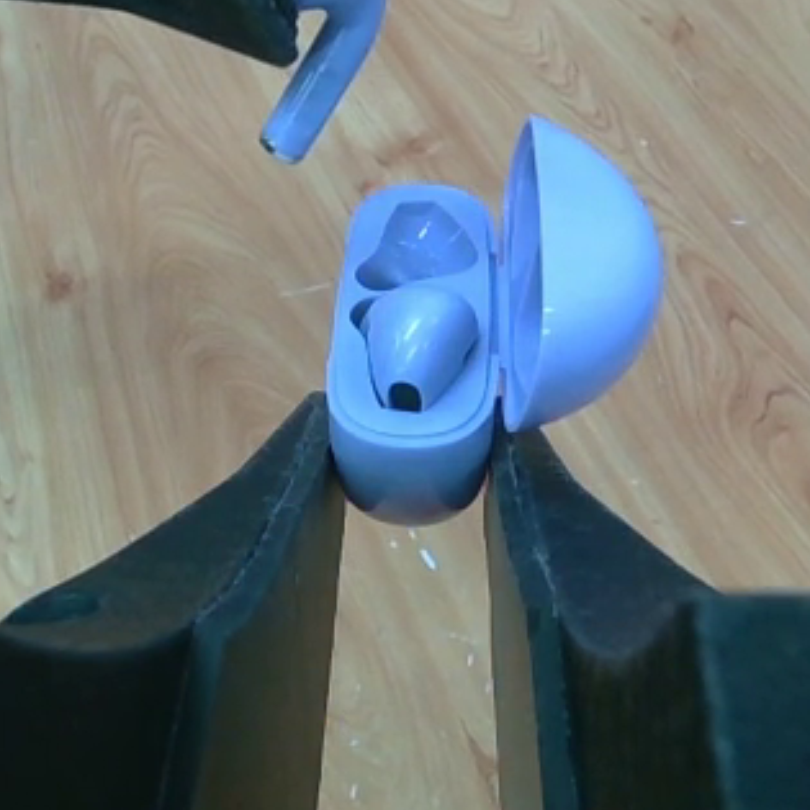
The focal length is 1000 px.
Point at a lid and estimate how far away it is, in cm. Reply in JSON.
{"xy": [577, 281], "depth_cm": 11.1}
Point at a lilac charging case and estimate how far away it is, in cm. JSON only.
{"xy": [412, 469], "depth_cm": 11.5}
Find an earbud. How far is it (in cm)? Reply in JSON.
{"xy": [320, 3], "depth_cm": 10.9}
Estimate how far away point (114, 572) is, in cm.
8.4
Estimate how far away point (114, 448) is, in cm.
37.5
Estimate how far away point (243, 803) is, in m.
0.076
